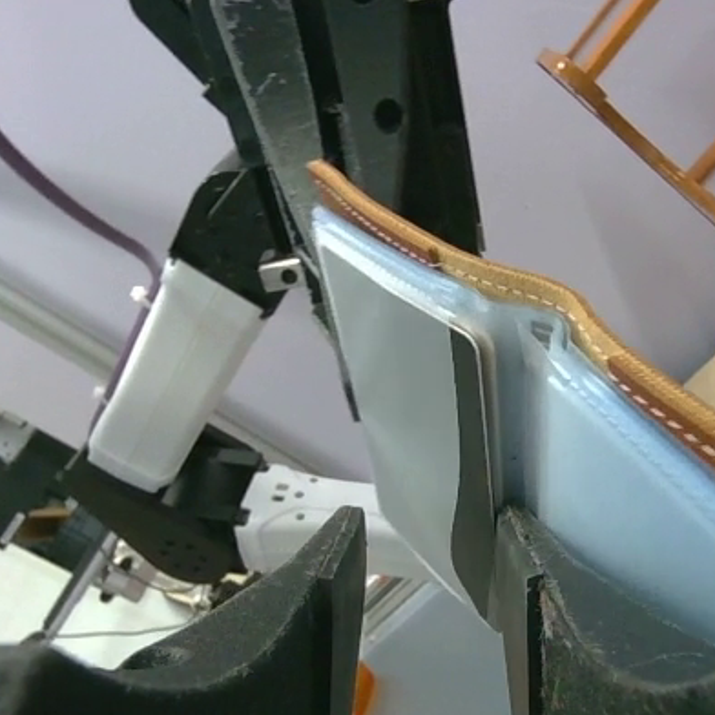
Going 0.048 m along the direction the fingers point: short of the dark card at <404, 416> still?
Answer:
no
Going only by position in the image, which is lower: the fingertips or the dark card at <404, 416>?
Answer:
the fingertips
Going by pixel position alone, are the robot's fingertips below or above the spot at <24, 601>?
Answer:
above
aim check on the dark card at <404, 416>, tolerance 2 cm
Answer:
yes
